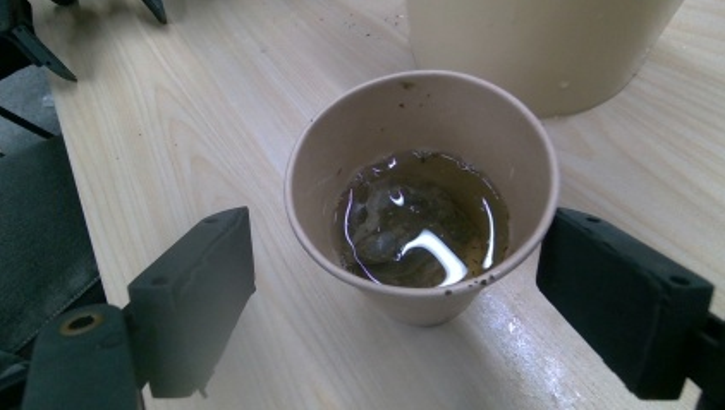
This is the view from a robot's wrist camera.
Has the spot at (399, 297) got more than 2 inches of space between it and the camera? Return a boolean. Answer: true
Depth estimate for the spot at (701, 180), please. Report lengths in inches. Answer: The camera is 6.8 inches from the spot at (701, 180).
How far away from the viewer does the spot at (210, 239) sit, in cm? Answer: The depth is 7.9 centimetres.
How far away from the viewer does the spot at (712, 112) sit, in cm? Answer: Close to 19.0 centimetres.
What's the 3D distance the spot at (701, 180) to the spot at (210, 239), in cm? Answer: Estimated: 21.4 centimetres.
